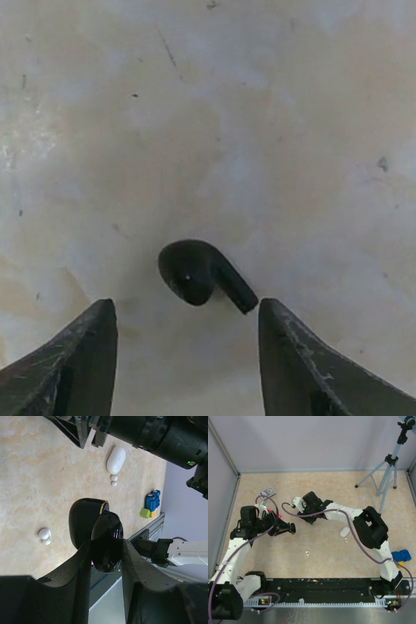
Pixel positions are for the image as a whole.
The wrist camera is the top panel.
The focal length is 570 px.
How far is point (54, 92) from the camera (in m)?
0.14
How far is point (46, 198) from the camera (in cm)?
14.9
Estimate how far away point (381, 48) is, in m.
0.15
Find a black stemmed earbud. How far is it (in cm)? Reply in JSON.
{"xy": [208, 273], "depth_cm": 15.5}
